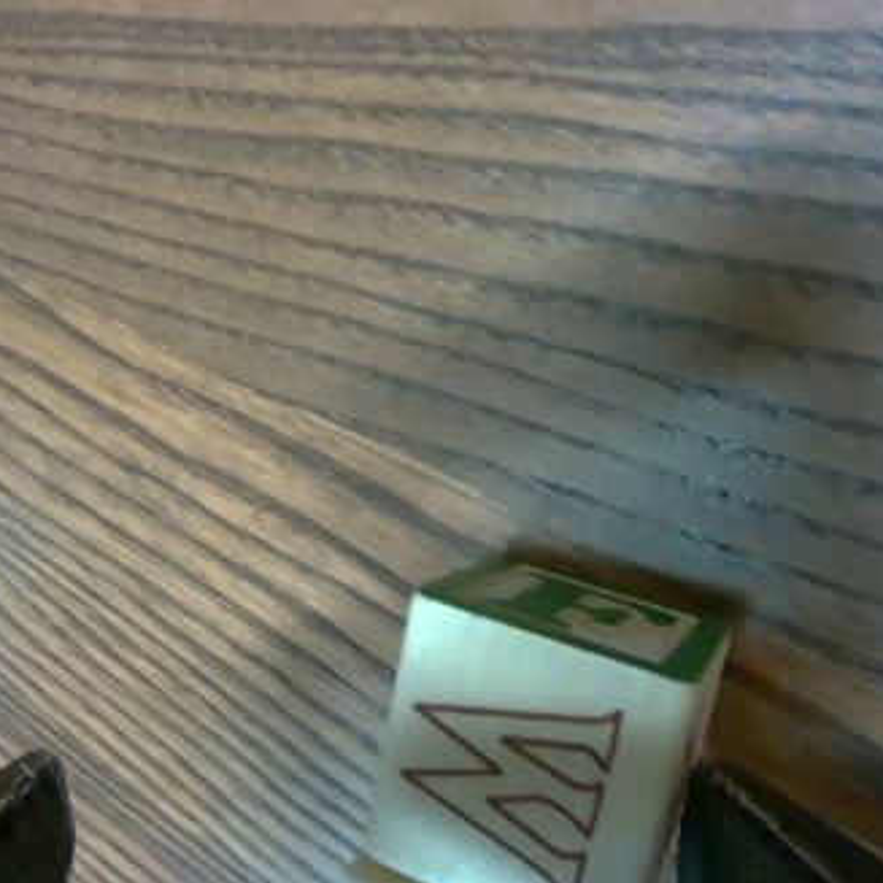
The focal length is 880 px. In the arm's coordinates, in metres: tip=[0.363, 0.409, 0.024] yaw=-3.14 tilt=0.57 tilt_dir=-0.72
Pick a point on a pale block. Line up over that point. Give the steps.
Pale block: at (560, 673)
Going straight down, the gripper lands at: (368, 803)
Gap right in the image ≈ 0.021 m
Gap up in the image ≈ 0.017 m
Image right, in the arm's axes = (cos(yaw), sin(yaw)) = (cos(-3.14), sin(-3.14)) = (-1.000, -0.002)
Image up, in the arm's axes = (-sin(yaw), cos(yaw)) = (0.002, -1.000)
Move = gap right × image right + gap up × image up = 0.021 × (-1.000, -0.002) + 0.017 × (0.002, -1.000) = (-0.021, -0.017) m
New position = tip + move = (0.363, 0.409) + (-0.021, -0.017) = (0.342, 0.392) m
Length of the move = √((-0.021)² + (-0.017)²) = 0.027 m
Lined up before the move (within 0.02 m)? 0.027 ≥ 0.02, so no
